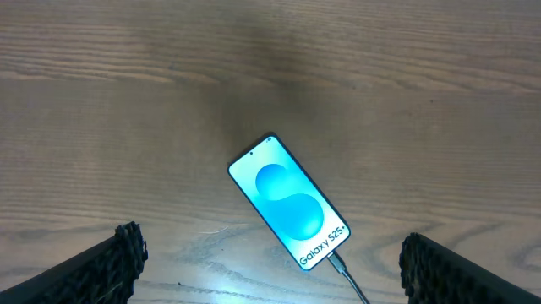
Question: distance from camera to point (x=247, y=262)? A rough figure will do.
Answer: 33 centimeters.

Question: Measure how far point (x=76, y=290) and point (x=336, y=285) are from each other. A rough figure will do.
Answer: 31 centimeters.

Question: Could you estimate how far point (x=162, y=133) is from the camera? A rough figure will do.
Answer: 35 centimeters.

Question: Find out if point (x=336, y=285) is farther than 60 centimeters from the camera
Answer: No.

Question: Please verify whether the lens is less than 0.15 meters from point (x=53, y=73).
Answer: No.

